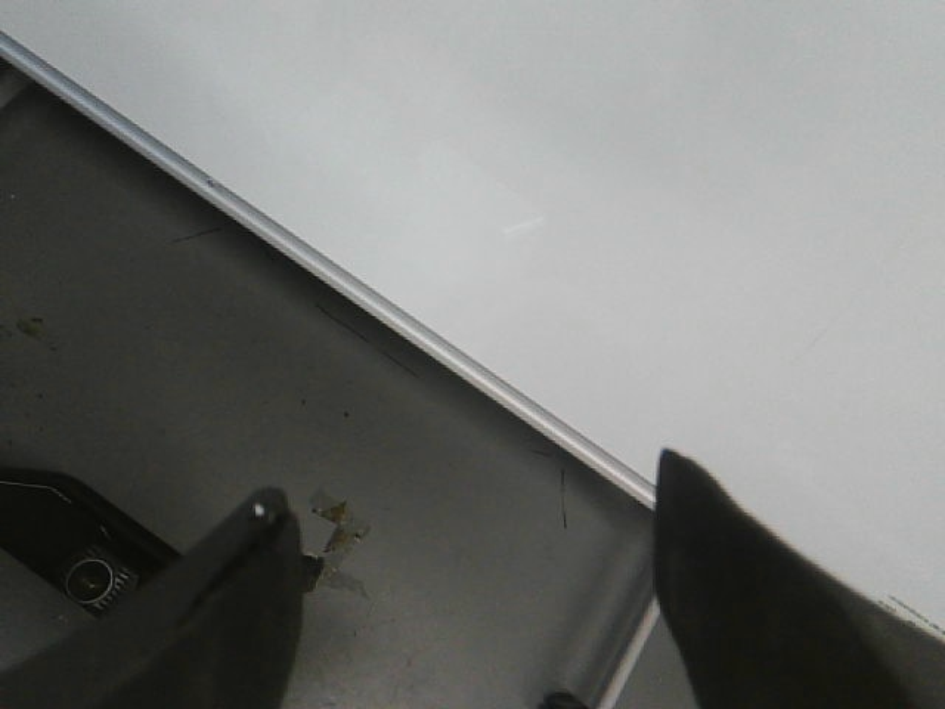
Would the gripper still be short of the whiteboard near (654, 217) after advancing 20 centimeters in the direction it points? yep
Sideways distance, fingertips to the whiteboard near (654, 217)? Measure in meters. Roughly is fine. The TCP must translate sideways to align with the whiteboard near (654, 217), by 0.09 meters right.
